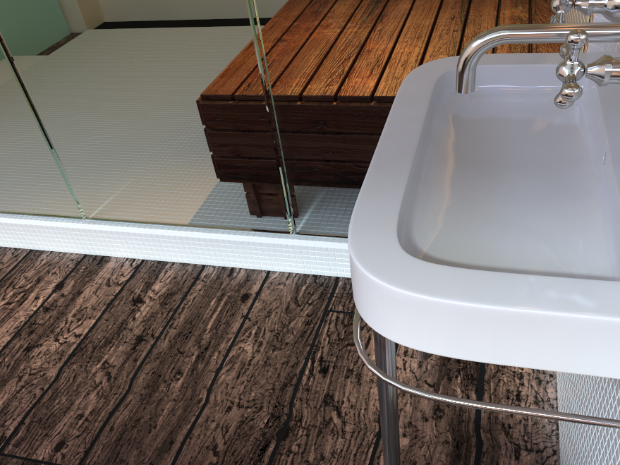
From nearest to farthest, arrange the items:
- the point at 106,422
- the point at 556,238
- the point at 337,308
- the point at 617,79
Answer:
the point at 617,79
the point at 556,238
the point at 106,422
the point at 337,308

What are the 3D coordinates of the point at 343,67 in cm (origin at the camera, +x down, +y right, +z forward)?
(-37, 7, 141)

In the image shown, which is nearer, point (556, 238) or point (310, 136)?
point (556, 238)

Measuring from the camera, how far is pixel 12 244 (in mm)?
2117

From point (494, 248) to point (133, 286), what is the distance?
139cm

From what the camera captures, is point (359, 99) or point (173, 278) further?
point (173, 278)

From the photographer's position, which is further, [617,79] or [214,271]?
[214,271]

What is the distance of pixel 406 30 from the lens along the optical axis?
132 centimetres

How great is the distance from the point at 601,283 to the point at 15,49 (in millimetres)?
1529

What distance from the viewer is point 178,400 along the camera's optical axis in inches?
60.1

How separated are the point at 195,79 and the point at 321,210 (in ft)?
1.56

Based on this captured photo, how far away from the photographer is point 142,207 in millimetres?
1871

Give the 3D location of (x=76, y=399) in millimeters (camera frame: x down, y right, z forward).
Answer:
(419, -587, 1564)

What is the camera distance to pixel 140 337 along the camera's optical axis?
1.71 metres

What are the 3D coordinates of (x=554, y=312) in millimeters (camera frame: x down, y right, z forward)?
(72, 219, 558)

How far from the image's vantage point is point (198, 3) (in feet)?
4.58

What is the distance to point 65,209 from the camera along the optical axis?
197 cm

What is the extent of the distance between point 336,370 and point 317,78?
705 mm

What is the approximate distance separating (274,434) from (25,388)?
0.68 m

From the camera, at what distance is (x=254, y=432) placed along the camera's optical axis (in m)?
1.43

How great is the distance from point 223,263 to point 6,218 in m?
0.75

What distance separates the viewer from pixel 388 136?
86 cm

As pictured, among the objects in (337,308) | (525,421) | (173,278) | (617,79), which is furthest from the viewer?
(173,278)
